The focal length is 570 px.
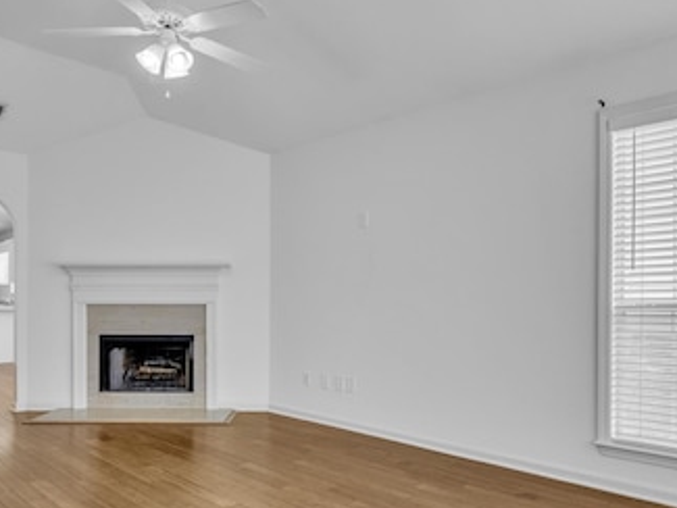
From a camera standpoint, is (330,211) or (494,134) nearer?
(494,134)

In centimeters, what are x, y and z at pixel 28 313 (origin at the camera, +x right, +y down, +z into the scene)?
(-297, 58, 532)

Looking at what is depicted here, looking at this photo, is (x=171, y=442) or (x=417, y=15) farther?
(x=171, y=442)

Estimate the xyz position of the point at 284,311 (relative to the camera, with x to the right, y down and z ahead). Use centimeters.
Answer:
(-52, 55, 534)

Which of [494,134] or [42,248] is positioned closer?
[494,134]

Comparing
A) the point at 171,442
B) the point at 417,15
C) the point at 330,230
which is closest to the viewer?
the point at 417,15

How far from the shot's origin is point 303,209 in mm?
5232

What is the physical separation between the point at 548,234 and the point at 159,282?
355 cm

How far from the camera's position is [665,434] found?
3095mm

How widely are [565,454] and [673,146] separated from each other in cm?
186

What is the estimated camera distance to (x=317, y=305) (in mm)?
5045

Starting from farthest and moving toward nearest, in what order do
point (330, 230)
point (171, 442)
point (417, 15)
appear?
point (330, 230), point (171, 442), point (417, 15)

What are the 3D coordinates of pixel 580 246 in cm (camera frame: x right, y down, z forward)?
(144, -3, 349)

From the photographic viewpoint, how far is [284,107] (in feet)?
15.6

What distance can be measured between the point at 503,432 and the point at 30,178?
480 centimetres

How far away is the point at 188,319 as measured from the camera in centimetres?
547

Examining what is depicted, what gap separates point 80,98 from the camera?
5014 mm

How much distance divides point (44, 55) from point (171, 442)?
10.4 ft

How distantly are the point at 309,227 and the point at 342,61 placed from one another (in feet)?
5.20

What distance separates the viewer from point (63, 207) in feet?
17.9

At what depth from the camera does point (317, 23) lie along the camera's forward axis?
3.75 meters

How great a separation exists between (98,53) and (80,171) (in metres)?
1.40

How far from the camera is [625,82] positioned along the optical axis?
133 inches
